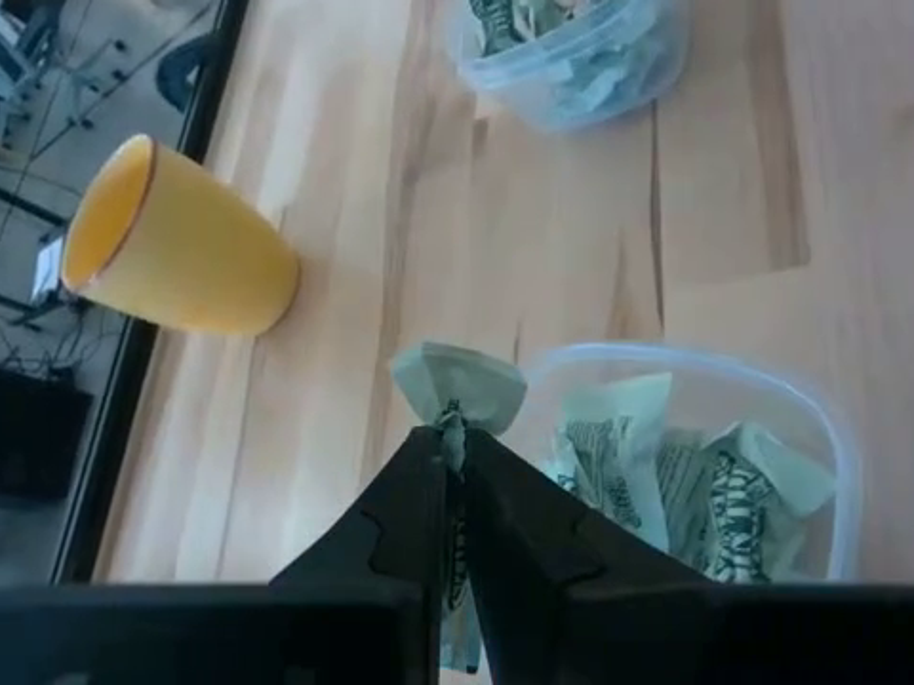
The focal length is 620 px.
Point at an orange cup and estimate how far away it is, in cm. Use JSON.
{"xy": [176, 255], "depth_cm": 29.1}
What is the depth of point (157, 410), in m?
0.41
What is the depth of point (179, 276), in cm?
29.7
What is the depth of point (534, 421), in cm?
22.1
